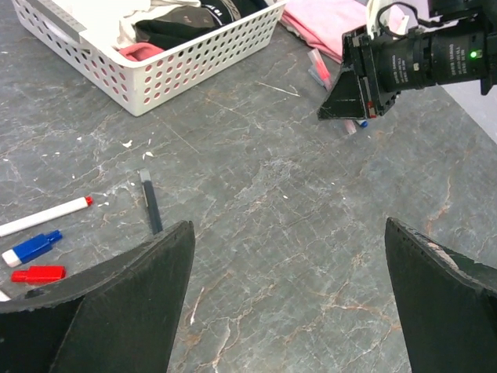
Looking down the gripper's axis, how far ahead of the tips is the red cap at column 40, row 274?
3.4 cm more.
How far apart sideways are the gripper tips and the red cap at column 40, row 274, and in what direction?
It comes to 19.6 cm to the left.
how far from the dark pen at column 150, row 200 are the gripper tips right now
approx 23.1 cm
